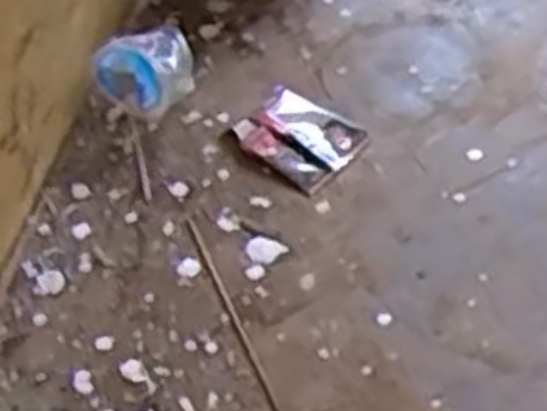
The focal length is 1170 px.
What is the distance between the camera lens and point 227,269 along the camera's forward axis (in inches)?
33.84

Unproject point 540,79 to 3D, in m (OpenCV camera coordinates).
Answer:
(0.227, -0.107, 1.006)

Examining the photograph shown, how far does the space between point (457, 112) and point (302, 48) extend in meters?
0.15

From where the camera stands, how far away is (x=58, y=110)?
2.939 feet

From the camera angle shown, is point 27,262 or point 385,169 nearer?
point 27,262

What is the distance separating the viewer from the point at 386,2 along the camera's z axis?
1090 millimetres

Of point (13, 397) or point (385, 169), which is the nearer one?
point (13, 397)

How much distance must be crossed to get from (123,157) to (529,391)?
0.36 m

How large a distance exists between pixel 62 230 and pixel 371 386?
265mm

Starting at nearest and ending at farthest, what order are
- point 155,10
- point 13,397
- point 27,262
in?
point 13,397, point 27,262, point 155,10

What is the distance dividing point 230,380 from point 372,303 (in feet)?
0.40

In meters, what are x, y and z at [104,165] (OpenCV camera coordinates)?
(-0.135, -0.032, 0.934)

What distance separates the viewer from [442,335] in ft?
2.69

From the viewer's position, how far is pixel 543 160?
945mm

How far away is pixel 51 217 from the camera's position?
0.89 m

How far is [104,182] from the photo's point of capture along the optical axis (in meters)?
0.92

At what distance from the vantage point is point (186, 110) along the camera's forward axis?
965mm

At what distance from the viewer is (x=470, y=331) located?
825 mm

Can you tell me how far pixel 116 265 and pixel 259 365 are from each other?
0.14 metres

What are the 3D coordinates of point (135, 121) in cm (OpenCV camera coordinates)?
(-11.3, -6.8, 95.6)

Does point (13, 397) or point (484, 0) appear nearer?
point (13, 397)

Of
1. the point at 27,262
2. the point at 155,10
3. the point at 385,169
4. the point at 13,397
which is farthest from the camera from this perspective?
the point at 155,10

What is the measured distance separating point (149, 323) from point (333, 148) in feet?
0.74
